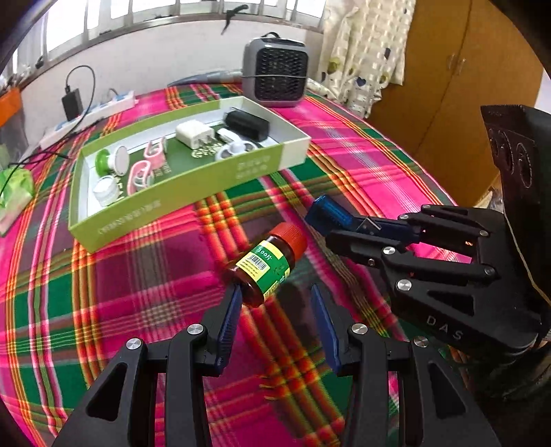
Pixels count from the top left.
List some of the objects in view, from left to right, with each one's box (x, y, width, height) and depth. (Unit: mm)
- green cardboard box: [69, 97, 242, 156]; 149 mm
- white round cap: [93, 175, 26, 32]; 150 mm
- green white round object: [95, 146, 35, 31]; 165 mm
- white round cap: [108, 146, 22, 30]; 167 mm
- pink plastic clip: [127, 160, 27, 36]; 168 mm
- pink plastic clip: [144, 137, 22, 33]; 192 mm
- white charger: [176, 120, 39, 30]; 208 mm
- brown bottle: [224, 222, 83, 85]; 111 mm
- black cylindrical object: [225, 110, 45, 32]; 229 mm
- gray fan heater: [242, 33, 67, 74]; 265 mm

